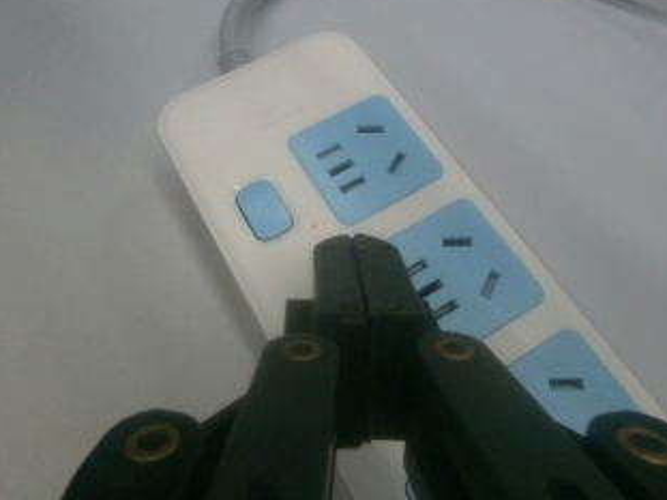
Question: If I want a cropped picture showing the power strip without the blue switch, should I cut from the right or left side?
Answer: Left.

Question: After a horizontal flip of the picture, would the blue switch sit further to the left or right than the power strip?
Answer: Right.

